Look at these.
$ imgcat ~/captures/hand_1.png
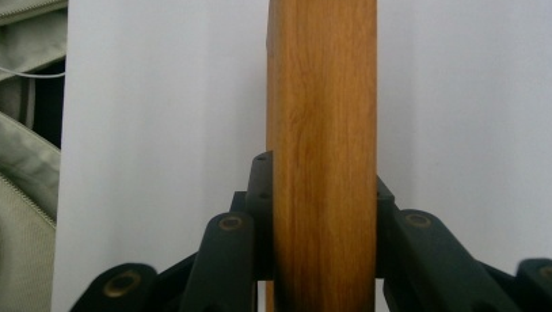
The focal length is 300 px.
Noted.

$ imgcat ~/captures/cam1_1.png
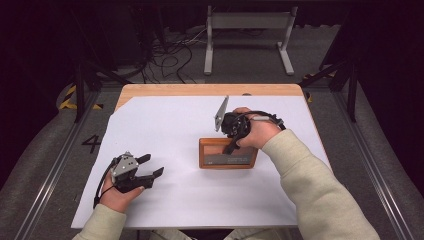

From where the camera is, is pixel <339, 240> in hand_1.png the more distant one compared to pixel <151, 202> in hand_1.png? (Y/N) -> N
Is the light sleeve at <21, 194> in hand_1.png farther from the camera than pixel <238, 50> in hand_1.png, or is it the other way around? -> The light sleeve at <21, 194> in hand_1.png
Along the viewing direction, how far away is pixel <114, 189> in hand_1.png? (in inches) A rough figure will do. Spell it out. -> Nine inches
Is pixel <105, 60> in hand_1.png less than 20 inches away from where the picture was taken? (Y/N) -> Y
